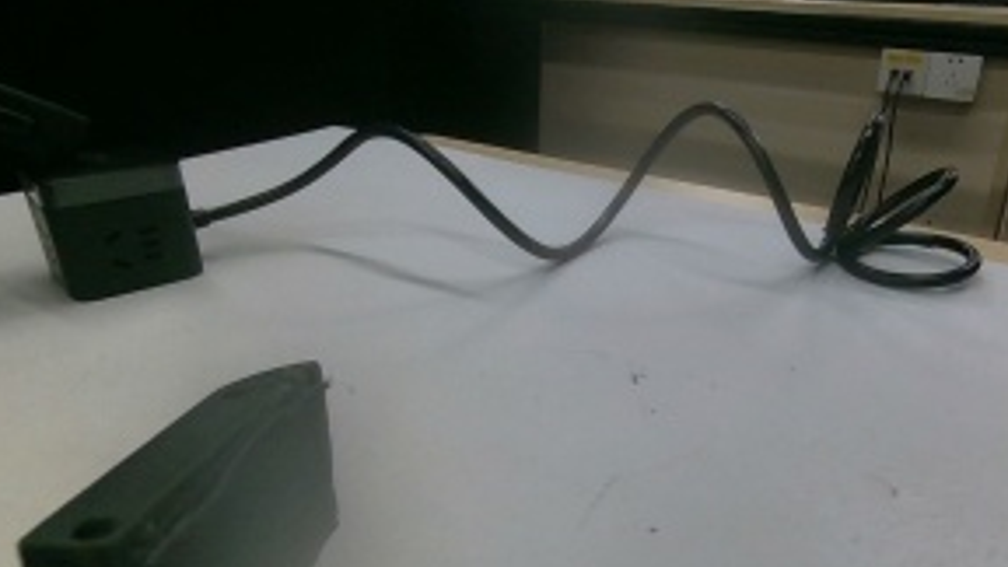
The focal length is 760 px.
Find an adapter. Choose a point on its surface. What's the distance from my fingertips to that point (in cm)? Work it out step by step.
Where the fingertips would meet: pixel (668, 386), depth ~ 11.2 cm
Adapter: pixel (110, 211), depth ~ 34.1 cm
Ahead = object depth - fingertip depth = 34.1 - 11.2 = 22.9 cm
Right of the fingertips ~ -23.3 cm
Down from the fingertips ~ -6.5 cm
Total distance = sqrt(ahead**2 + right**2 + down**2) = sqrt(22.9**2 + (-23.3)**2 + (-6.5)**2) = 33.3 cm
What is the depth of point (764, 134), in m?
1.583
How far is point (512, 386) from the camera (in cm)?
28.9
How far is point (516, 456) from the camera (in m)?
0.248
